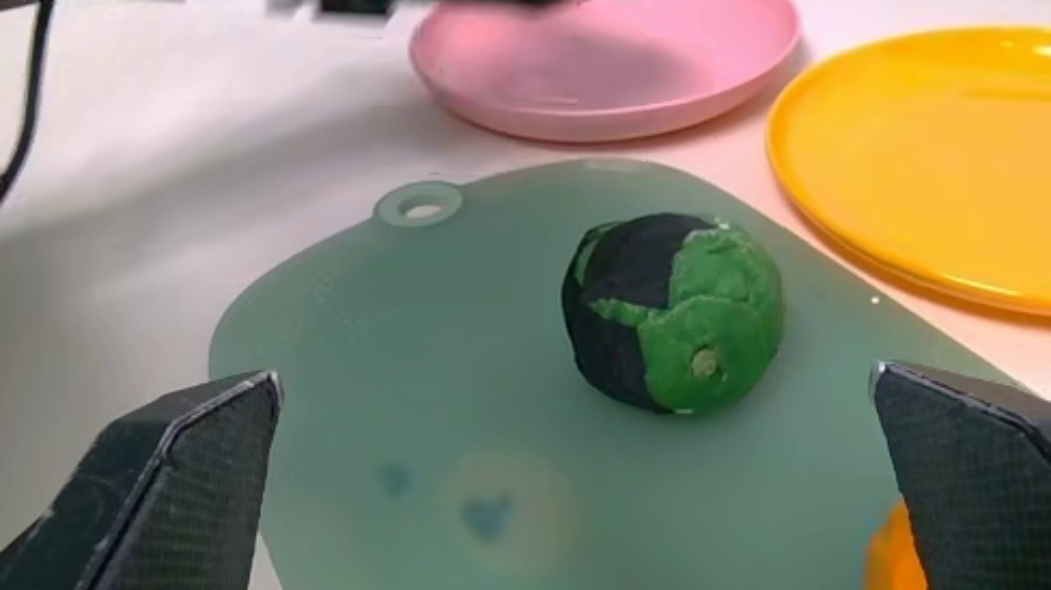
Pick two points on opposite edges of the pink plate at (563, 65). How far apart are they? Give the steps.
Physical span ≈ 18.1 cm
Opposite edges: (437, 97), (794, 8)
Span in pixels = √((794 - 437)² + (97 - 8)²) = 368 px
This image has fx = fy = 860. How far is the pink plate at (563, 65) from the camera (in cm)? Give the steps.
Distance from the camera = focal length · physical span / span in pixels = 860 · 18.1 / 368 = 42.3 cm
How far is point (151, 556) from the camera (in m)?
0.07
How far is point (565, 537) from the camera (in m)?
0.23
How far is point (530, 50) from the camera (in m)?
0.46
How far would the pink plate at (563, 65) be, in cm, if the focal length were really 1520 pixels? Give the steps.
Distance from the camera = focal length · physical span / span in pixels = 1520 · 18.1 / 368 = 74.8 cm
